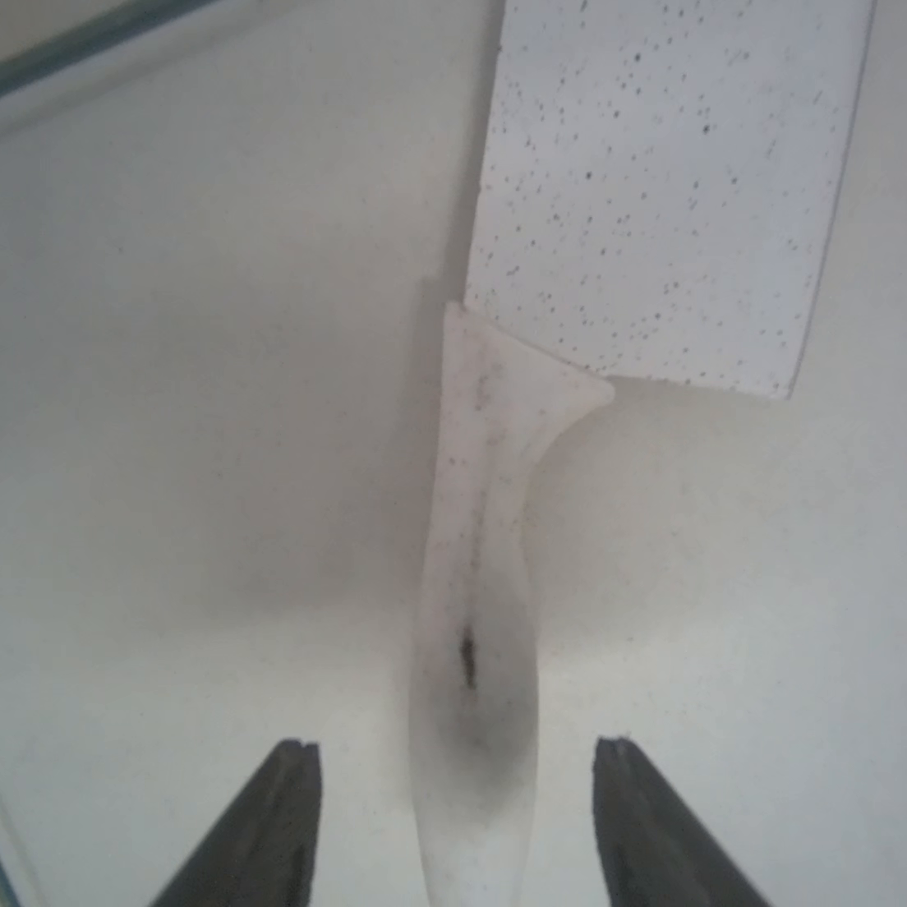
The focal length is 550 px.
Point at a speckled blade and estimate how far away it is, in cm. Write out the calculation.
Pixel: (680, 59)
Endpoints: (490, 111), (842, 162)
Size in pixels = √((842 − 490)² + (162 − 111)²) = 356 px
True size ≈ 6.8 cm
Distance from the camera = focal length × true size ÷ size in pixels = 550 × 6.8 ÷ 356 = 10.5 cm
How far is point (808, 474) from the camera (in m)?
0.12
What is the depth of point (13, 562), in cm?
13.3
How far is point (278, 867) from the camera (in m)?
0.07
